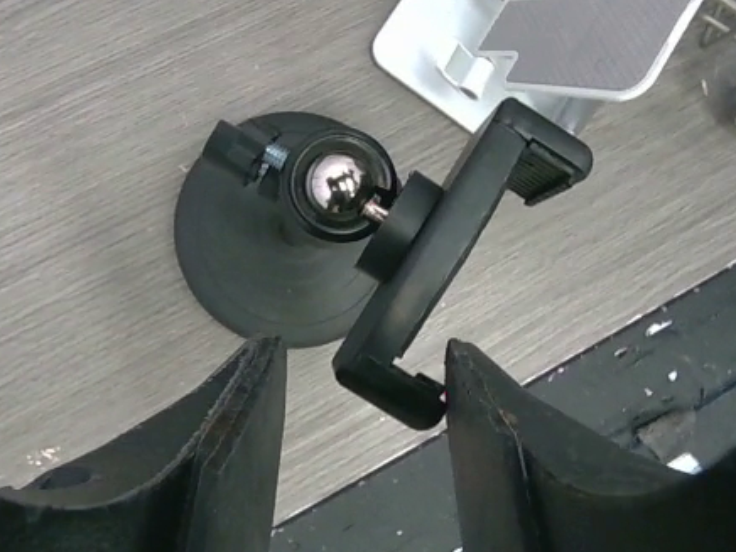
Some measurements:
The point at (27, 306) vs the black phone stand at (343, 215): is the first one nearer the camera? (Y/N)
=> N
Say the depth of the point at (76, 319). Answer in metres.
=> roughly 0.307 metres
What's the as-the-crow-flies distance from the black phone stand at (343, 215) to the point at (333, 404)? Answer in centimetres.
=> roughly 19.5 centimetres
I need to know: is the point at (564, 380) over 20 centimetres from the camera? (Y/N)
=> Y
